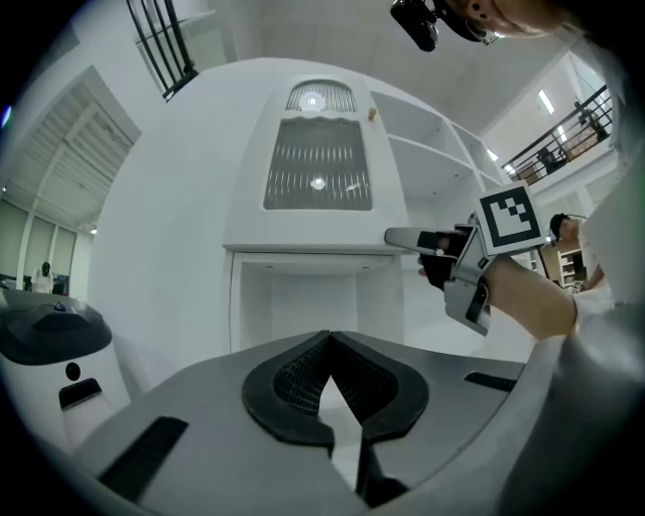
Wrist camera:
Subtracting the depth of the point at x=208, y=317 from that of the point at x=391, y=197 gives -139 millimetres.
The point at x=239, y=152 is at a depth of 521 millimetres.
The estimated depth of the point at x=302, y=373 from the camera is 70 millimetres.
